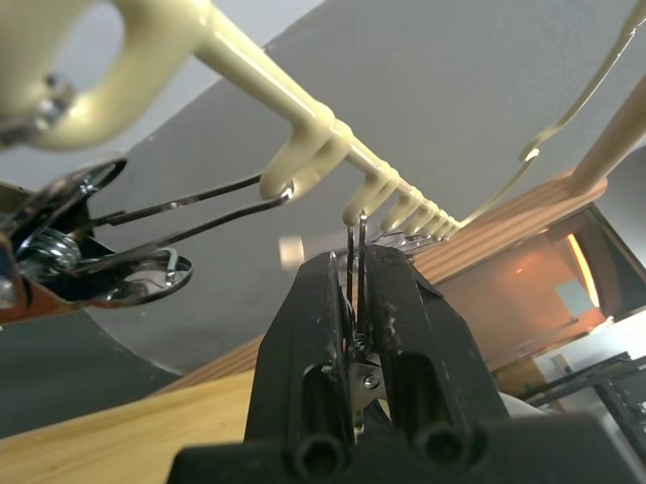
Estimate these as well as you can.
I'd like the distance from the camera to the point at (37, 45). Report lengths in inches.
2.7 in
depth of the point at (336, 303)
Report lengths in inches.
3.0 in
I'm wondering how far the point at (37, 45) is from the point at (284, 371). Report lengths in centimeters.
7.0 cm
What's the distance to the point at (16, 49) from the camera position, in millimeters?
69 mm
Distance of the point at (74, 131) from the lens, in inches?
2.8 in
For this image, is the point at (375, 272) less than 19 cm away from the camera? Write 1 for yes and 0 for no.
1
